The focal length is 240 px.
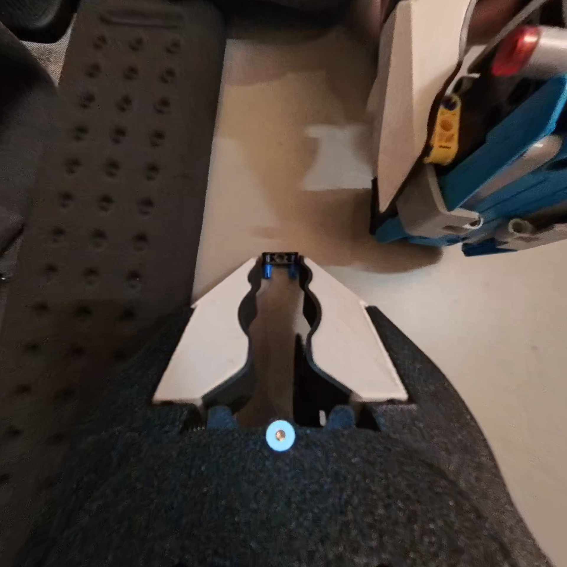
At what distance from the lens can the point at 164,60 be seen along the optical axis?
0.150 meters

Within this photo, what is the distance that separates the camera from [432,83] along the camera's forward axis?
7.9 centimetres

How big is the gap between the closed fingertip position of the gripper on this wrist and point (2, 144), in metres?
0.206

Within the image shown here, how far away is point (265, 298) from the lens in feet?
0.502

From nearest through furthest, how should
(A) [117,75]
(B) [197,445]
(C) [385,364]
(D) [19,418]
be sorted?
1. (B) [197,445]
2. (C) [385,364]
3. (D) [19,418]
4. (A) [117,75]

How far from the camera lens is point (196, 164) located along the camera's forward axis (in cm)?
15.2

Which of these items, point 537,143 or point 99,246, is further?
point 99,246

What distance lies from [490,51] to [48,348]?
0.223 metres

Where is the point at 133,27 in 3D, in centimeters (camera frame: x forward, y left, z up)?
(15.3, 9.6, 16.5)

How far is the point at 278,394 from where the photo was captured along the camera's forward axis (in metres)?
0.145

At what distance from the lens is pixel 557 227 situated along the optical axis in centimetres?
8.5

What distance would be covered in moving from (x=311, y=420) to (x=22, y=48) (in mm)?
305

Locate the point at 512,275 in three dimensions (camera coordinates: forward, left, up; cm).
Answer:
(15.7, -15.1, 0.5)

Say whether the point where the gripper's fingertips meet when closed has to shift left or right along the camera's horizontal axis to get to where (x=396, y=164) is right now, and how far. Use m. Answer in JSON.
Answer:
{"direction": "right", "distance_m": 0.044}

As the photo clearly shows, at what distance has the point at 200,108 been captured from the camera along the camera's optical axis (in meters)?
0.154

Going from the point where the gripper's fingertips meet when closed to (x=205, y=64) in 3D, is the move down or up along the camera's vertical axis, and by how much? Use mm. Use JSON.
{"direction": "up", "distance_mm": 130}

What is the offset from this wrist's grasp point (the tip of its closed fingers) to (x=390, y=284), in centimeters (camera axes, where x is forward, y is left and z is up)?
(0.3, -7.1, -1.6)

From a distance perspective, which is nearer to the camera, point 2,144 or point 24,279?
point 24,279

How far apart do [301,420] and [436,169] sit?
0.144m

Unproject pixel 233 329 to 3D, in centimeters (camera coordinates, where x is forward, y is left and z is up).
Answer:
(8.4, 1.8, -1.6)

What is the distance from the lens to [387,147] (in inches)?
3.58

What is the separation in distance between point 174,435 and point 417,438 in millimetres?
56

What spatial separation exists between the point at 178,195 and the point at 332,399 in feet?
0.450

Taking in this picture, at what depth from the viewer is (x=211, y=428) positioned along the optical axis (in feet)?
0.174

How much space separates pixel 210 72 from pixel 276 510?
0.731ft

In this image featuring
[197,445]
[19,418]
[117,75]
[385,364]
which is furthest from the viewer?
[117,75]

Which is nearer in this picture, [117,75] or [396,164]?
[396,164]
